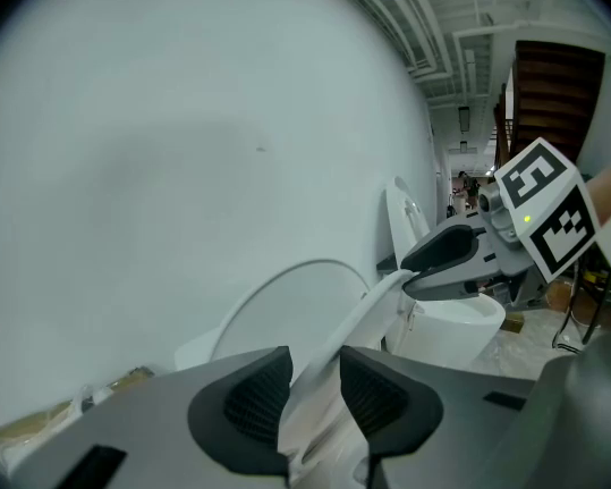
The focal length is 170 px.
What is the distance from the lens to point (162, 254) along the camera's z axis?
270 mm

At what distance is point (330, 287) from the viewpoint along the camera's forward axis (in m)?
0.251

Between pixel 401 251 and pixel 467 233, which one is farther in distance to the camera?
pixel 401 251

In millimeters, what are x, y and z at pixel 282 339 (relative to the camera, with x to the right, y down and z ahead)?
(-29, 118, 193)

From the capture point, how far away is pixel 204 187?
31.9 centimetres

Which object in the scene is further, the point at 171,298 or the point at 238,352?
the point at 171,298

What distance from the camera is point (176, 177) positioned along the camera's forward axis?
0.920 ft

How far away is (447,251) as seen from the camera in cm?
17.8

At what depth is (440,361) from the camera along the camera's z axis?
0.605 meters

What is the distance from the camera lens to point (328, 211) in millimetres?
571

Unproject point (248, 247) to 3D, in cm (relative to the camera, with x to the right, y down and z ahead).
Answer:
(-13.1, 0.7, 38.8)

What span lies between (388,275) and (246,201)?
0.771 meters

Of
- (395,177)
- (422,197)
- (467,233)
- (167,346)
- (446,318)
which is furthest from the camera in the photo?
(422,197)

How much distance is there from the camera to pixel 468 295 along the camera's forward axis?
11.4cm

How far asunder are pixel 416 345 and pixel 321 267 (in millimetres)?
833

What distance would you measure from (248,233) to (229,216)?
5.8 cm

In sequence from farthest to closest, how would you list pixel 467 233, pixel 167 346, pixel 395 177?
pixel 395 177 → pixel 167 346 → pixel 467 233

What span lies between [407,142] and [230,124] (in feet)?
4.616

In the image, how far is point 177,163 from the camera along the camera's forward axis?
27.9cm

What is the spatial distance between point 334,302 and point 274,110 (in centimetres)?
49.9

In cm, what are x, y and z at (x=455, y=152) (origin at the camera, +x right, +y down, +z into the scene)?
(400.2, -262.1, 347.5)

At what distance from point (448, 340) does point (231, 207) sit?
0.988 meters

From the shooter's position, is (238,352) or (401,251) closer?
(238,352)
